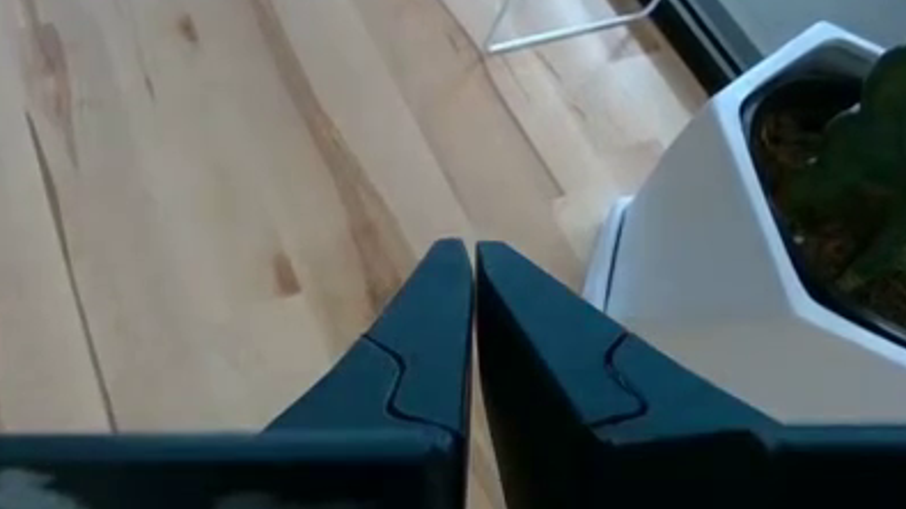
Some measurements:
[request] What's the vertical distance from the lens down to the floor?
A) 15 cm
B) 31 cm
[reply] B
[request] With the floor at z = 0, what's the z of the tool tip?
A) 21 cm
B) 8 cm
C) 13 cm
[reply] A
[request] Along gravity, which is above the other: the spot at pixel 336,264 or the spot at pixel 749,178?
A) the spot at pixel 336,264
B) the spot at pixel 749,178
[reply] B
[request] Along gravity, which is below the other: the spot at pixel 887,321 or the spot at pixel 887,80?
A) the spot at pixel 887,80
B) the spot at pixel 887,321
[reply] B
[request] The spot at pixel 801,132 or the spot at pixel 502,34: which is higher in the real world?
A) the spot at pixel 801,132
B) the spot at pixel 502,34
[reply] A
